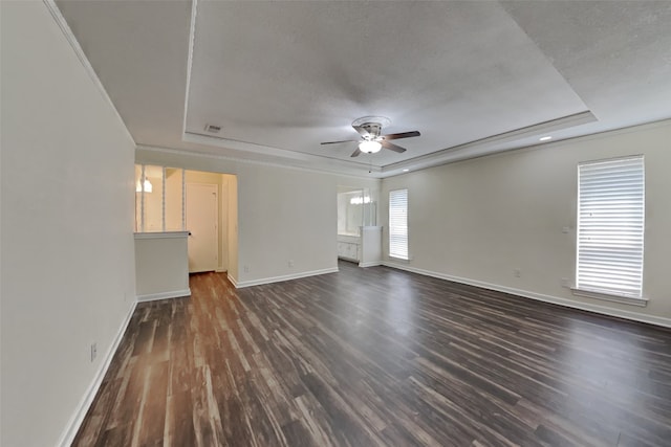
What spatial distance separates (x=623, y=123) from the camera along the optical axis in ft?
10.2

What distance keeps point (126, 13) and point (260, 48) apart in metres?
0.82

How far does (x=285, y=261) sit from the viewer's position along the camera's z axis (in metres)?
5.40

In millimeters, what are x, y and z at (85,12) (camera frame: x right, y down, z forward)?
(-1361, -1153, 1396)

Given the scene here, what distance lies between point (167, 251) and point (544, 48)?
16.7 ft

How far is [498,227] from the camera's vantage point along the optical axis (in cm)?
459

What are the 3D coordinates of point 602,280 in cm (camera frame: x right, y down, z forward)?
(366, 78, 352)

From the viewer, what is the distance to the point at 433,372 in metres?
2.20

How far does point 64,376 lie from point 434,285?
4.99 meters

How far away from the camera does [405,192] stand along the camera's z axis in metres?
6.41

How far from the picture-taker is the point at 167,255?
4.19m

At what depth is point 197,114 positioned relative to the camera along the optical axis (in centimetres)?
313

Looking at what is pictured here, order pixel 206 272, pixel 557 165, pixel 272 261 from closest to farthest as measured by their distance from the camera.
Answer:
pixel 557 165
pixel 272 261
pixel 206 272

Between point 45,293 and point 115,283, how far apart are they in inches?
64.2

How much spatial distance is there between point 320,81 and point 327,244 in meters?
4.07

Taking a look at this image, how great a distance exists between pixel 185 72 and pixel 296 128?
1719mm

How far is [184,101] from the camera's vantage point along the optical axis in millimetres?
2500

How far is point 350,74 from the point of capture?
2.30m

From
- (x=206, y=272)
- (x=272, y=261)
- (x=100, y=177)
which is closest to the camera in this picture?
(x=100, y=177)

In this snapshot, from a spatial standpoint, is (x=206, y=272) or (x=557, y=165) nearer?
(x=557, y=165)

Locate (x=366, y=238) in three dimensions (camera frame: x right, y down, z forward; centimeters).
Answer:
(83, 39, 689)

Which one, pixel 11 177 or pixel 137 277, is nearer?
pixel 11 177

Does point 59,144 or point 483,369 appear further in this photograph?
point 483,369
